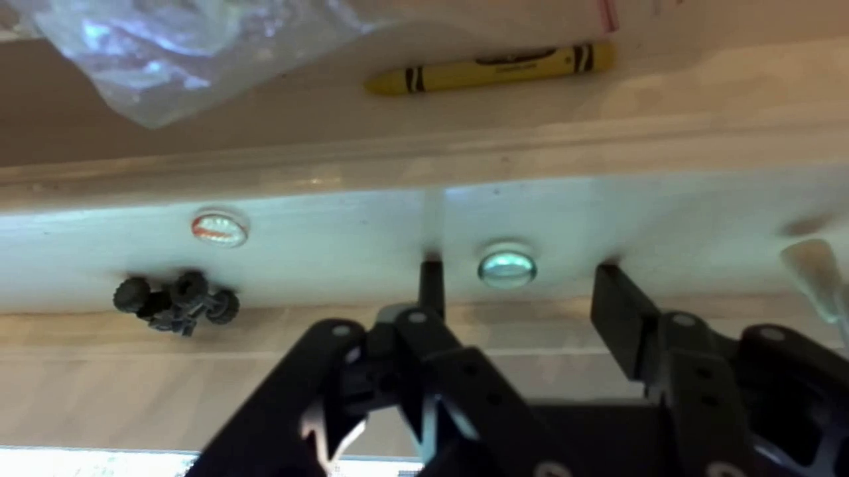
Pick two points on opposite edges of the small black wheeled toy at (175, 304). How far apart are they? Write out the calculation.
Physical size ≈ 2.1 cm
Edges: (173, 280), (179, 334)
Size in pixels = √((179 - 173)² + (334 - 280)²) = 54 px
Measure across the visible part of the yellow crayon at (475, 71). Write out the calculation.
Physical size ≈ 9.1 cm
Edges: (364, 86), (615, 54)
Size in pixels = √((615 - 364)² + (86 - 54)²) = 253 px
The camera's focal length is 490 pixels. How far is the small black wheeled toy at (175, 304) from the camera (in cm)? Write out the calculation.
Distance = focal length × physical size / size in pixels = 490 × 2.1 / 54 = 19.1 cm
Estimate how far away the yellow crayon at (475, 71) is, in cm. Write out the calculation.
Distance = focal length × physical size / size in pixels = 490 × 9.1 / 253 = 17.6 cm
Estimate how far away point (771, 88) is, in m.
0.16
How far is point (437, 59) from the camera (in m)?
0.18
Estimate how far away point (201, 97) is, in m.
0.11
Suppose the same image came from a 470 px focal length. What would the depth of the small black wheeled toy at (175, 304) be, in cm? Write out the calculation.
Distance = focal length × physical size / size in pixels = 470 × 2.1 / 54 = 18.3 cm
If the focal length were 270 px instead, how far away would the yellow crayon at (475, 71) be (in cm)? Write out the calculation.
Distance = focal length × physical size / size in pixels = 270 × 9.1 / 253 = 9.7 cm
